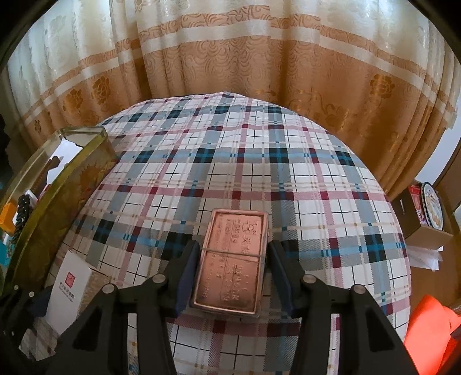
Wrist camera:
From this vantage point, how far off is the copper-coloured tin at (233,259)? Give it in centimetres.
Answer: Roughly 10.5 cm
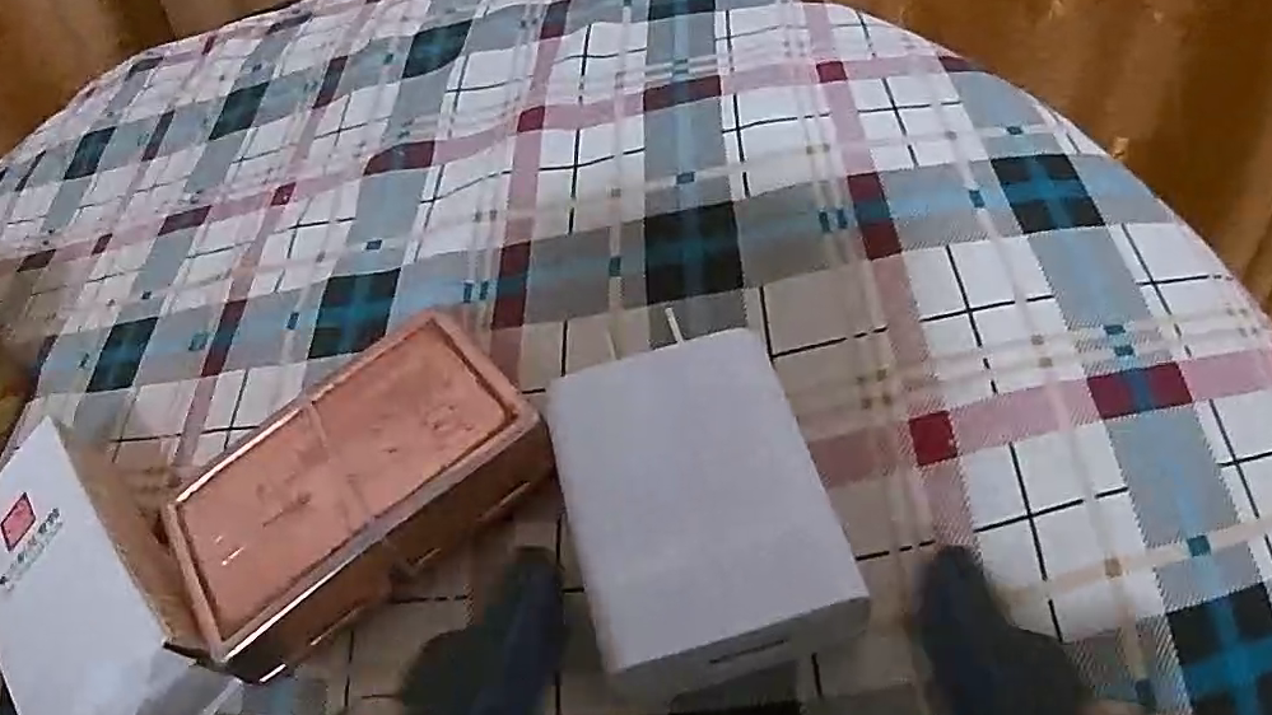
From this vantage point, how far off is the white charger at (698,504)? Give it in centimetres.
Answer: Roughly 11.3 cm
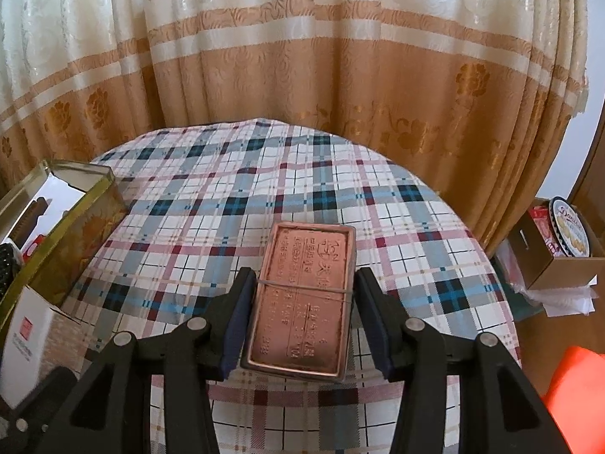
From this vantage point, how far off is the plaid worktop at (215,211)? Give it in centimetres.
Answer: Roughly 22.8 cm
